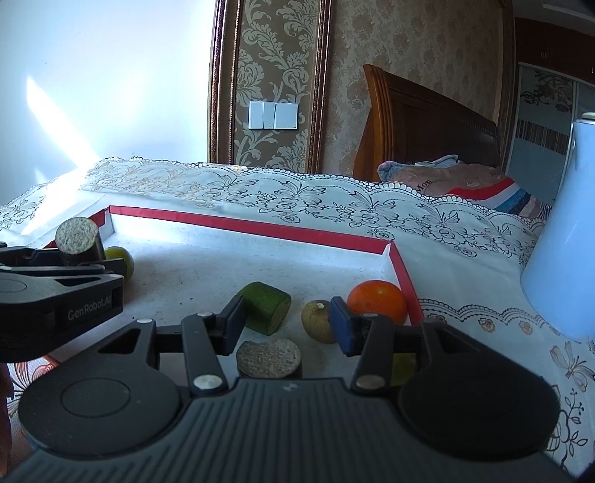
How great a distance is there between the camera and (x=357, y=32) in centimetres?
88.1

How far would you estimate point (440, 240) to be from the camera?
1.100 feet

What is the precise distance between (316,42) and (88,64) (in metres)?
0.74

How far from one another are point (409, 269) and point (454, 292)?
5.4 cm

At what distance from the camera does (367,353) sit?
0.07 meters

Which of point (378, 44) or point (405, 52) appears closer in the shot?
point (378, 44)

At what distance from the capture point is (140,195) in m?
0.39

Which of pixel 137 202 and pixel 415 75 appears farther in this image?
pixel 415 75

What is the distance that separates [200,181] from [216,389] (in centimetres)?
45.4

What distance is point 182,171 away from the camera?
1.687 ft

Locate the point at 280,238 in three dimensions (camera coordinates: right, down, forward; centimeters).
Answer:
(-0.8, 0.3, 25.8)

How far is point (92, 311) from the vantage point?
4.01 inches

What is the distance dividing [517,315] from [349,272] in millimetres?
185

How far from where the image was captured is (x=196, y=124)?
748 millimetres

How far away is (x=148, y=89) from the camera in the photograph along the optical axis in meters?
0.65

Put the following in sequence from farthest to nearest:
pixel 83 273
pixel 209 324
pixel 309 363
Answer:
pixel 309 363 > pixel 83 273 > pixel 209 324

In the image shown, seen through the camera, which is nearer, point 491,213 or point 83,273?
point 83,273

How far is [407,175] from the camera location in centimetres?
93.7

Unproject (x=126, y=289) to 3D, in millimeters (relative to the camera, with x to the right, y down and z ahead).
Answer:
(-138, 47, 205)

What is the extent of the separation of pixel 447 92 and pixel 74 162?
1.89 metres

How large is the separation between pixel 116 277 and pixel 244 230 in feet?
0.49

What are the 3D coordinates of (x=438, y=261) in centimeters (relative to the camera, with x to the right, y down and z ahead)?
(17.0, 2.9, 28.1)

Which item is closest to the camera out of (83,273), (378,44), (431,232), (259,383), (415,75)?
(259,383)
